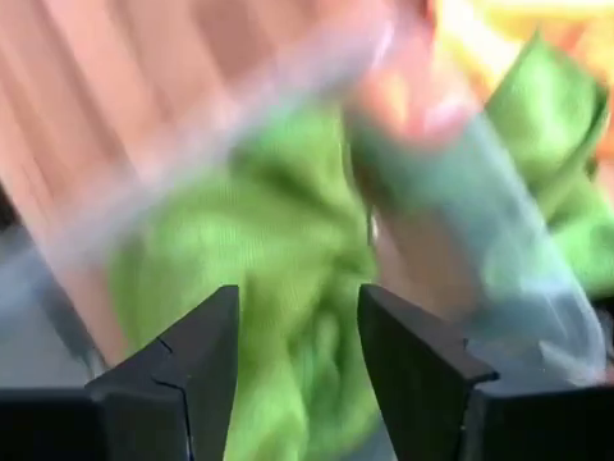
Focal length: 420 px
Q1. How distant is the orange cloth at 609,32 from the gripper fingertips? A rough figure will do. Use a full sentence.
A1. The orange cloth at 609,32 sits 31 cm from the gripper's fingertips.

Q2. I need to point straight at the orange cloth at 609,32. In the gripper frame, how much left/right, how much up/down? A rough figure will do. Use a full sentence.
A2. The sideways and vertical offset from the gripper's axis to the orange cloth at 609,32 is 22 cm right and 8 cm up.

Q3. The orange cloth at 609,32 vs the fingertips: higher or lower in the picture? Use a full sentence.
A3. In the picture, the orange cloth at 609,32 appears higher than the fingertips.

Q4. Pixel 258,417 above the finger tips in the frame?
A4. No.

